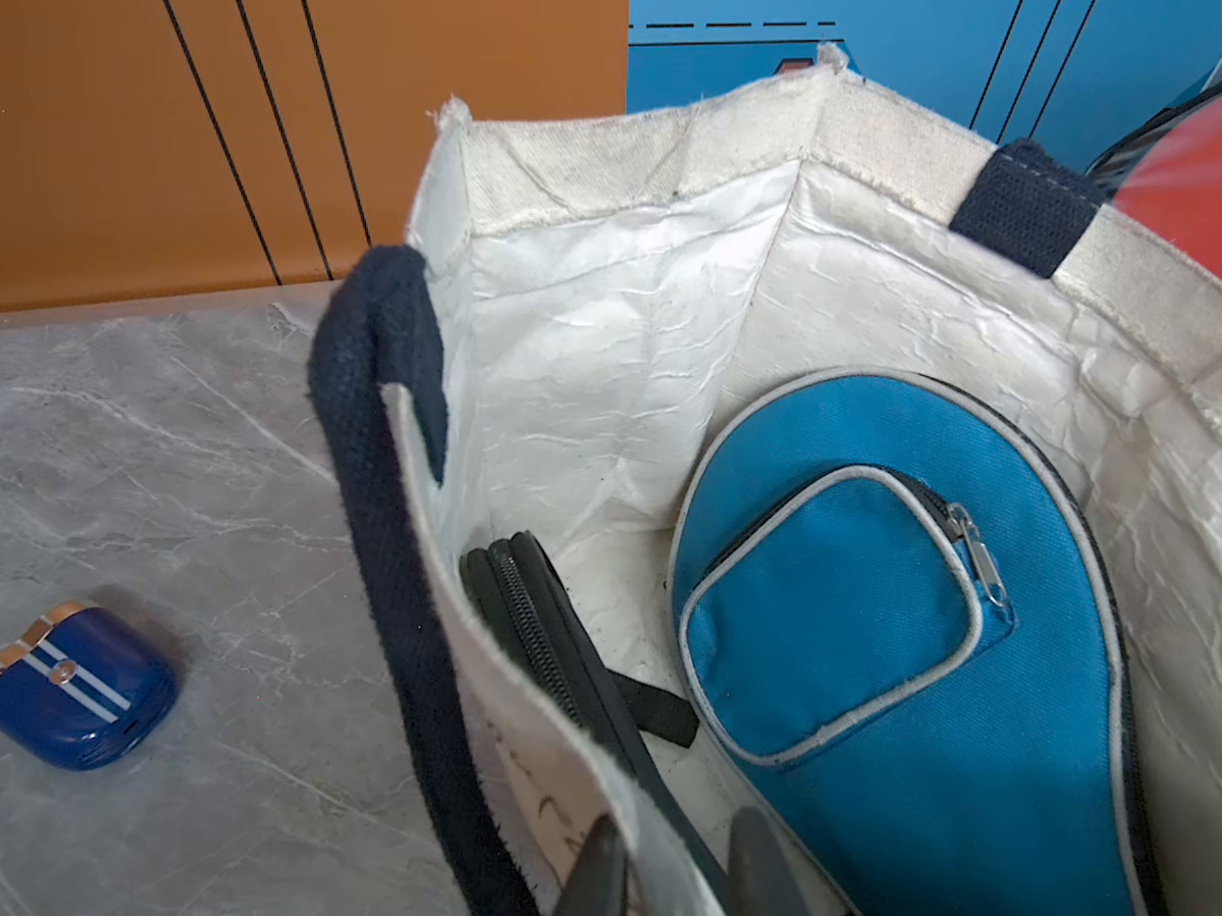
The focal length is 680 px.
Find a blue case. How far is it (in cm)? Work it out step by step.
Pixel: (82, 688)
Opposite edges: (24, 636), (134, 746)
Apparent size = √((134 - 24)² + (746 - 636)²) = 156 px
Real size ≈ 6.9 cm
Distance from the camera = focal length × real size / apparent size = 680 × 6.9 / 156 = 30.1 cm
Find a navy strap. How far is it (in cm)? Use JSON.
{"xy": [380, 344], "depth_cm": 13.0}
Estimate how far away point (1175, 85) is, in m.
0.662
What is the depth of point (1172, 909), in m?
0.215
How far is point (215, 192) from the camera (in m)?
0.476
